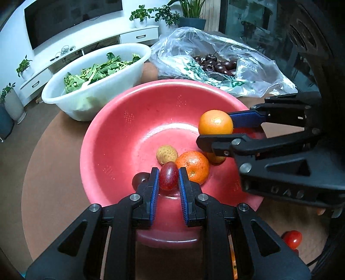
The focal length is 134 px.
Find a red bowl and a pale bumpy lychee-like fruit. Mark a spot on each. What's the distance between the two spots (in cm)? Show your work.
Red bowl: at (103, 137), depth ≈ 13.5 cm
Pale bumpy lychee-like fruit: at (167, 154), depth ≈ 14.8 cm
Difference in the image plane ≈ 7.2 cm
Depth difference = 14.8 - 13.5 = 1.3 cm
Distance = sqrt(difference in the image plane^2 + depth difference^2) = sqrt(7.2^2 + 1.3^2) = 7.3 cm
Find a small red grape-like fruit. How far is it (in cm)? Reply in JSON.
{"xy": [168, 178], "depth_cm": 11.2}
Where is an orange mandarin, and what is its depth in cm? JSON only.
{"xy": [193, 167], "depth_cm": 12.9}
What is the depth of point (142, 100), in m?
0.173
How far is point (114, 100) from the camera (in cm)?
15.5
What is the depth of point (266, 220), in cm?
11.0
